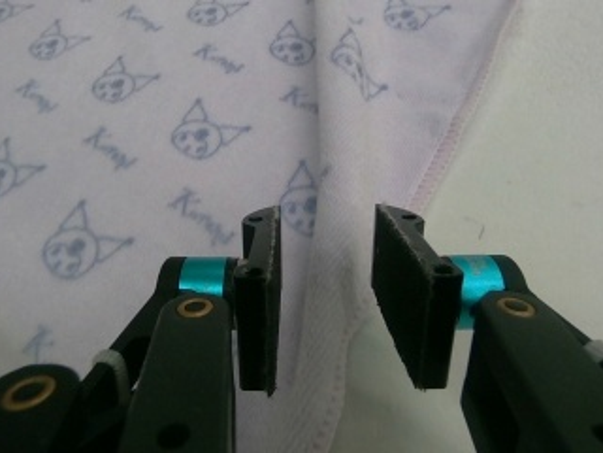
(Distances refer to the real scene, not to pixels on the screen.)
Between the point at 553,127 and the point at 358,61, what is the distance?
7.4cm

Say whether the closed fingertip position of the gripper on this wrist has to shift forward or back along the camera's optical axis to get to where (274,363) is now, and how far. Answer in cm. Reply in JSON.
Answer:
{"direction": "back", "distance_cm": 3.5}

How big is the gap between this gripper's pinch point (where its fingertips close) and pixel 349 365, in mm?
32

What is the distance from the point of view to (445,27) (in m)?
0.180

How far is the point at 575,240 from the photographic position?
0.125 metres

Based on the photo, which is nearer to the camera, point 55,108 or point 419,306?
point 419,306

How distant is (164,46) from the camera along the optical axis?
175 mm

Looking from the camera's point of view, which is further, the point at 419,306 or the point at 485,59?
the point at 485,59

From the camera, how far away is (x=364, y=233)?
11.0 cm

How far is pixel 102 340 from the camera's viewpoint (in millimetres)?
101

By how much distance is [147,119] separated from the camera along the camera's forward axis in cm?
15.6

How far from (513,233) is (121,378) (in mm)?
115

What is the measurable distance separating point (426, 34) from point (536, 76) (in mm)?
47

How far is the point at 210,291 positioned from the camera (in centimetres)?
7.5

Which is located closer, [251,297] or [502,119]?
[251,297]

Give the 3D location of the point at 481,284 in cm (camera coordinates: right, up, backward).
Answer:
(3.2, -1.0, -7.5)

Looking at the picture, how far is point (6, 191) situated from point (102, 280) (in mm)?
60

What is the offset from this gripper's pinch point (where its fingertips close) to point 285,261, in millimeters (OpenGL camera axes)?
(-9, -3, -2)

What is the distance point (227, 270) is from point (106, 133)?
4.21 inches

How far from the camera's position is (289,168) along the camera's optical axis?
142 millimetres

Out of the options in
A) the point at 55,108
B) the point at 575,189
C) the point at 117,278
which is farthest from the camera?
the point at 55,108

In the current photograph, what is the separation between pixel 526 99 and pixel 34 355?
0.179 m

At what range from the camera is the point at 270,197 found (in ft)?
0.434

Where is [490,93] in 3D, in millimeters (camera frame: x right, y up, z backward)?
(72, 50, -158)

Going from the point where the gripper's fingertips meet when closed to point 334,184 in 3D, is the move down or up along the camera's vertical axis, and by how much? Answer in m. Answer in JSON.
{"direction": "up", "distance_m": 0.019}

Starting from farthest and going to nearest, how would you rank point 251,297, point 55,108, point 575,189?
point 55,108, point 575,189, point 251,297

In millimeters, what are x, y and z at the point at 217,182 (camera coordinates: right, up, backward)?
(-28, 15, -135)
